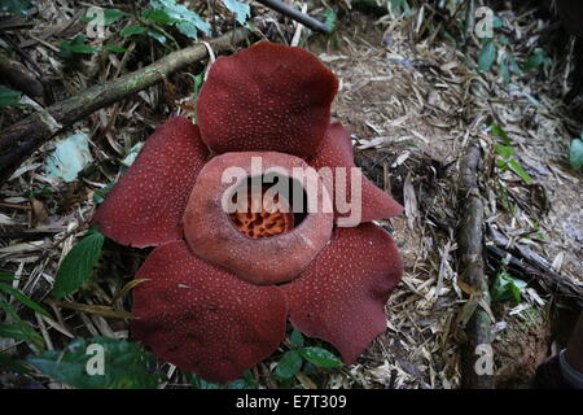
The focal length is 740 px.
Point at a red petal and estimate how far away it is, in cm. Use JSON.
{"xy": [205, 315], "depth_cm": 120.4}
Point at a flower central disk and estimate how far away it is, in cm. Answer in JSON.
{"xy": [258, 215], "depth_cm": 134.8}
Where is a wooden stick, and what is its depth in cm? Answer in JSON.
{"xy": [473, 271], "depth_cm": 152.6}
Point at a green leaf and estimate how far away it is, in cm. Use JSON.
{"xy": [87, 365], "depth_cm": 113.4}
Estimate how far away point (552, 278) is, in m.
1.575
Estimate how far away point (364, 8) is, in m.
2.032
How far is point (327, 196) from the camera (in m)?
1.343
